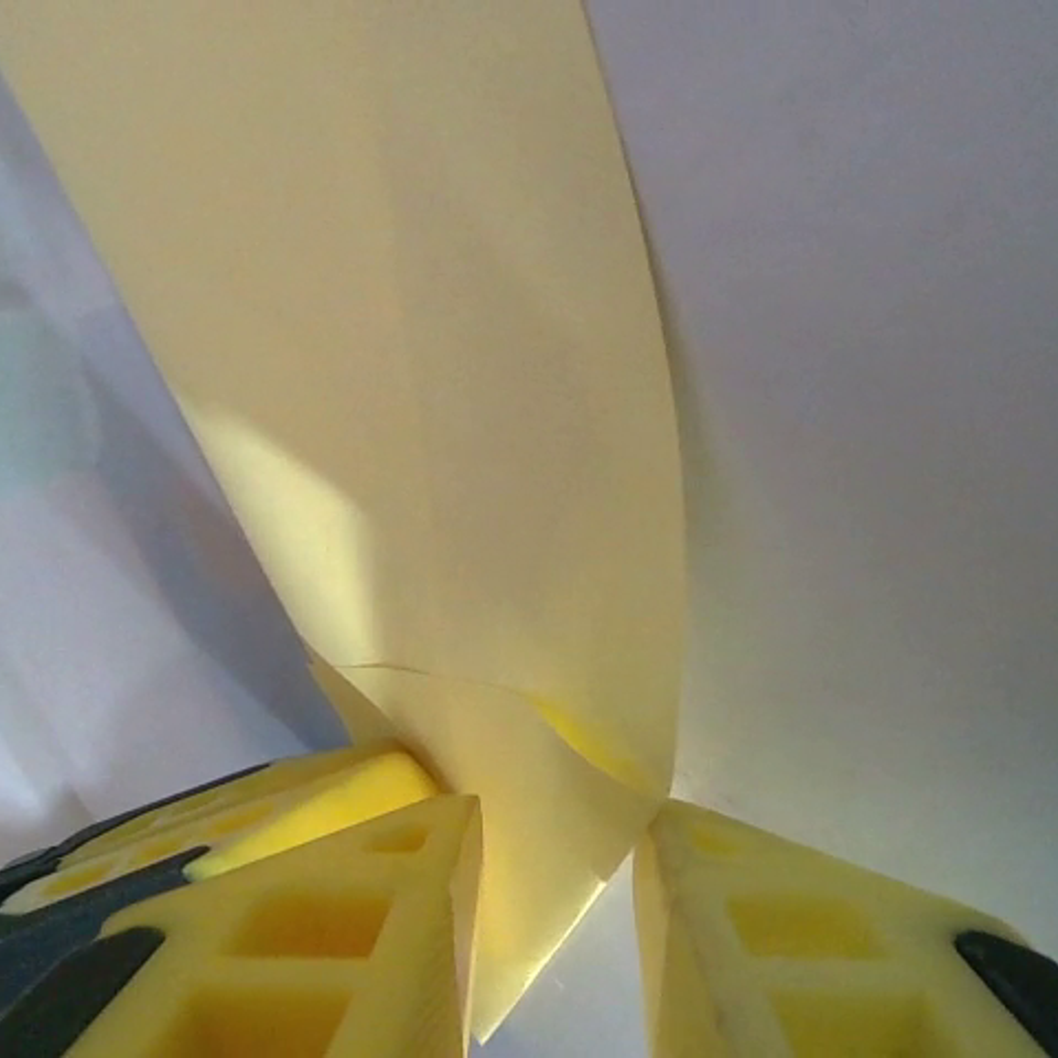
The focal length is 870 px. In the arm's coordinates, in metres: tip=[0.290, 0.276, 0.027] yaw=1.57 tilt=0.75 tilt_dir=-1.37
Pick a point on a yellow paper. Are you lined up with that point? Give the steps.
Yellow paper: at (358, 208)
Going straight down, the gripper lands at: (642, 761)
Error right in the picture ≈ -0.042 m
Error up in the picture ≈ 0.057 m
Picture right, in the arm's axes = (cos(yaw), sin(yaw)) = (cos(1.57), sin(1.57)) = (0.001, 1.000)
Picture up, in the arm's axes = (-sin(yaw), cos(yaw)) = (-1.000, 0.001)
Move = error right * picture right + error up * picture up = -0.042 * (0.001, 1.000) + 0.057 * (-1.000, 0.001) = (-0.057, -0.042) m
New position = tip + move = (0.290, 0.276) + (-0.057, -0.042) = (0.233, 0.234) m
Distance to move = sqrt((-0.057)^2 + (-0.042)^2) = 0.071 m
Lined up (within 0.02 m)? 0.071 >= 0.02, so no
